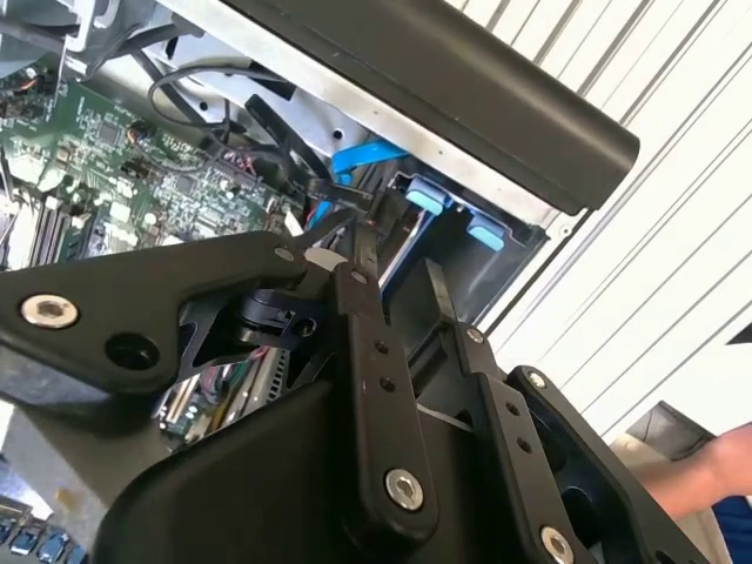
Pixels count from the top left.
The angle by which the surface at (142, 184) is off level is 1 deg.
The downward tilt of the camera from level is 61 deg.
